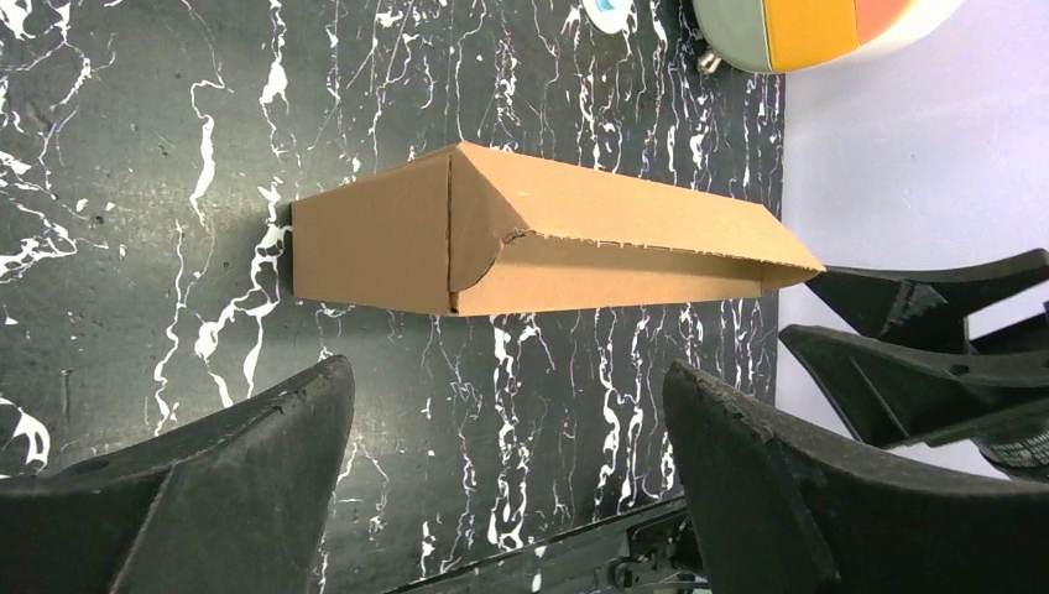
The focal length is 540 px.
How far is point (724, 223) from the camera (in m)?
0.286
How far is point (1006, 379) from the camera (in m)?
0.239
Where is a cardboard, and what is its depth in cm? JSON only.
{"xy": [483, 232], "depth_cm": 19.4}
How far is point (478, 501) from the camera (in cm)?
43.8
